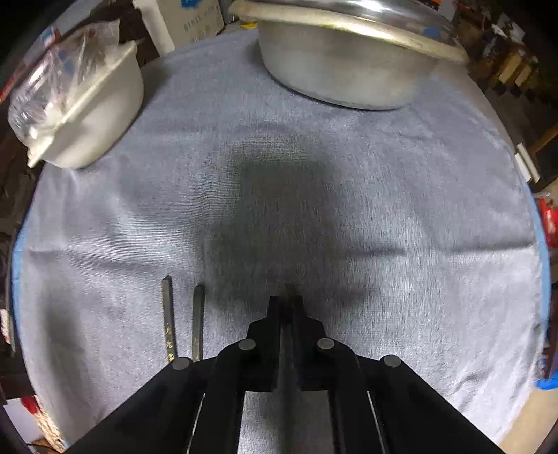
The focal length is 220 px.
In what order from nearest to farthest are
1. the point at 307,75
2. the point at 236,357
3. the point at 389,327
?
1. the point at 236,357
2. the point at 389,327
3. the point at 307,75

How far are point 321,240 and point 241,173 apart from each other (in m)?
0.07

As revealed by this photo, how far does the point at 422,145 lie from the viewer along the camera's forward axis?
0.14 metres

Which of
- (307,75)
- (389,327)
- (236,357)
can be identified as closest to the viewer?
(236,357)

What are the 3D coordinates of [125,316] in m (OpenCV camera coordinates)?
(-0.113, 0.051, 0.117)

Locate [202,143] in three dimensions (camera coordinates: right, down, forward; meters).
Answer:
(-0.062, -0.080, 0.144)

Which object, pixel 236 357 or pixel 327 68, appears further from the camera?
pixel 327 68

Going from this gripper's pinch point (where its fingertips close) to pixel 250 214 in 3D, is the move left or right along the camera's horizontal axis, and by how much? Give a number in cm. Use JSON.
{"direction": "left", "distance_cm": 2.1}

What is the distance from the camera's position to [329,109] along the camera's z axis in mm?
147

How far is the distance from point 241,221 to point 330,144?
83 millimetres

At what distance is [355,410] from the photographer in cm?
4.4

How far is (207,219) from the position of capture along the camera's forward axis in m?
0.13

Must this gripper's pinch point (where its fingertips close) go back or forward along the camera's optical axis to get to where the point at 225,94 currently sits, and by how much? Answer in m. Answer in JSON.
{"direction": "forward", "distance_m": 0.029}

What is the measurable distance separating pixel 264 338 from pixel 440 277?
119mm

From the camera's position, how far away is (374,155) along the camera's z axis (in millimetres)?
136

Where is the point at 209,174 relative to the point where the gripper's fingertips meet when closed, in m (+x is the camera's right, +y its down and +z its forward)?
(-0.052, -0.086, 0.008)

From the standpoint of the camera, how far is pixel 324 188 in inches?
5.16

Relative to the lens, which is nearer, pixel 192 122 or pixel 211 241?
pixel 211 241

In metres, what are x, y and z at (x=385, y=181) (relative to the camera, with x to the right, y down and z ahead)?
(0.070, -0.044, 0.131)

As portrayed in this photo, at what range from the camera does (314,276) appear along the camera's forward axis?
0.392ft

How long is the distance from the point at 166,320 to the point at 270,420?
0.299 feet

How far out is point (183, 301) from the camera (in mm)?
119

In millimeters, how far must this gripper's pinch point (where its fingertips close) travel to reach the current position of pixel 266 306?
16

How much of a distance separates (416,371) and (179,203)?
0.20 meters

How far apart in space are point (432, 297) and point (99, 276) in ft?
0.81

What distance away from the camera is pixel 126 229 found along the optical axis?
0.13 metres
